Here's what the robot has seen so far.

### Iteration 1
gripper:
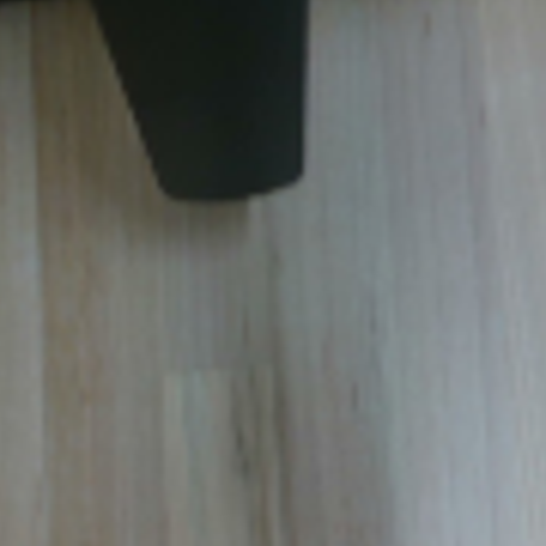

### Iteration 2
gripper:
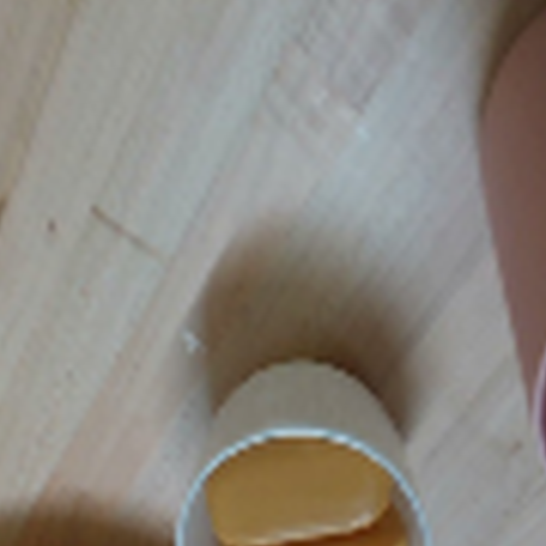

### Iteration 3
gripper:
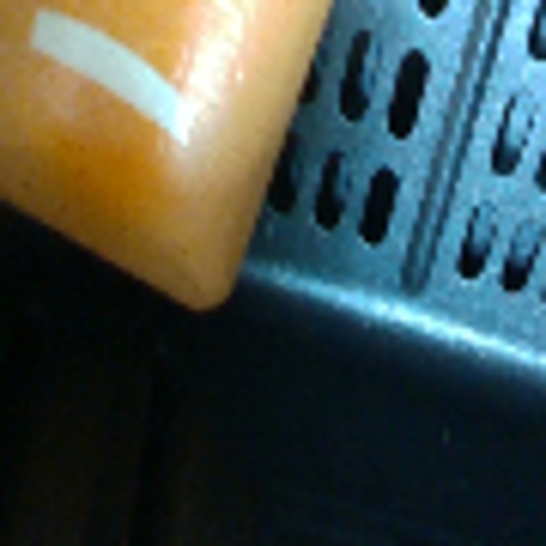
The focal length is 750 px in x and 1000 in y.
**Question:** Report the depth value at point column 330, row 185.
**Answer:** Approximately 17.8 cm.

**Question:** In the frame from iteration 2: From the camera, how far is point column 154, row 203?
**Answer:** Approximately 29.6 cm.

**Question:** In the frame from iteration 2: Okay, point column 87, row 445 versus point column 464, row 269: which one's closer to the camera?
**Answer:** Point column 464, row 269.

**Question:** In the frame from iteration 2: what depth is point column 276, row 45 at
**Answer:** Approximately 27.0 cm.

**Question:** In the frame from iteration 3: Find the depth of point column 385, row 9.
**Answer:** Approximately 16.0 cm.

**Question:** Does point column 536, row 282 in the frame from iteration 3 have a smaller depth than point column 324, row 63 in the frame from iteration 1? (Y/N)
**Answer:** Y.

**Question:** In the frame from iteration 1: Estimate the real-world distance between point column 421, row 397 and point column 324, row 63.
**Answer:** Approximately 7.6 cm.

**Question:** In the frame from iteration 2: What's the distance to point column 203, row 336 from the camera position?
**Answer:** Approximately 32.2 cm.

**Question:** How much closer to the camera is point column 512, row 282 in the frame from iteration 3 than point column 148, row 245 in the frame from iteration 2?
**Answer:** 12.2 cm.

